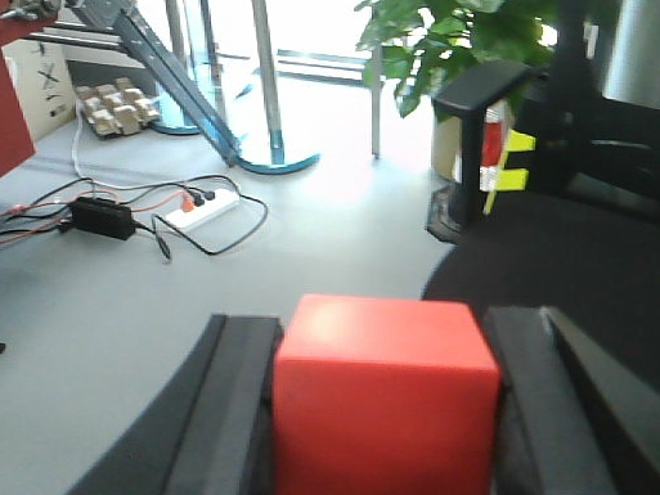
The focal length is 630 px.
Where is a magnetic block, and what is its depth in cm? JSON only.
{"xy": [385, 409], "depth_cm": 8.8}
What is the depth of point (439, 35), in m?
1.75
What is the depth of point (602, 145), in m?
1.13
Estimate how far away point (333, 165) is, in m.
2.10
